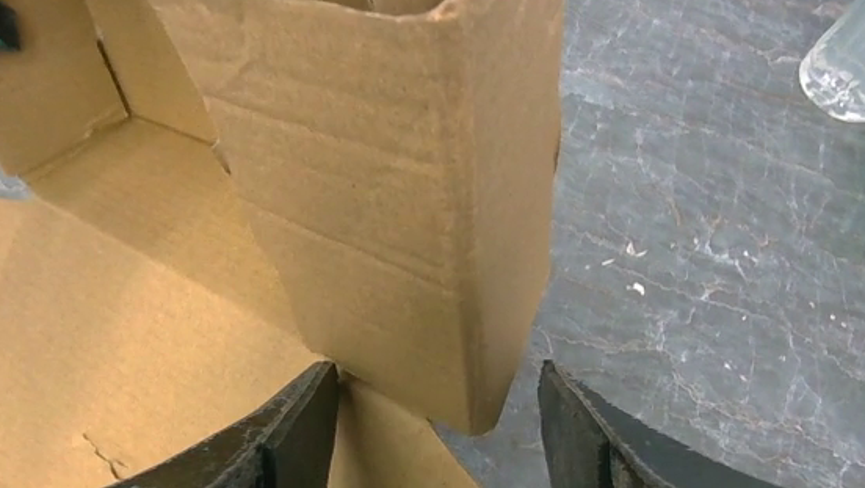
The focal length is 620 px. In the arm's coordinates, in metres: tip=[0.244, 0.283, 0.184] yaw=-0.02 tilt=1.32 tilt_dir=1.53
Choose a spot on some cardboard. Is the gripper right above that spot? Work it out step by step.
Cardboard: at (362, 220)
Where the gripper would land: (436, 378)
Error right in the image: about -0.016 m
Error up in the image: about 0.013 m
Image right, in the arm's axes = (cos(yaw), sin(yaw)) = (cos(-0.02), sin(-0.02)) = (1.000, -0.020)
Image up, in the arm's axes = (-sin(yaw), cos(yaw)) = (0.020, 1.000)
Move = error right * image right + error up * image up = -0.016 * (1.000, -0.020) + 0.013 * (0.020, 1.000) = (-0.016, 0.013) m
Target = tip + move = (0.244, 0.283) + (-0.016, 0.013) = (0.228, 0.296) m
Distance to move = sqrt((-0.016)^2 + 0.013^2) = 0.021 m
Lined up (within 0.02 m)? 0.021 >= 0.02, so no
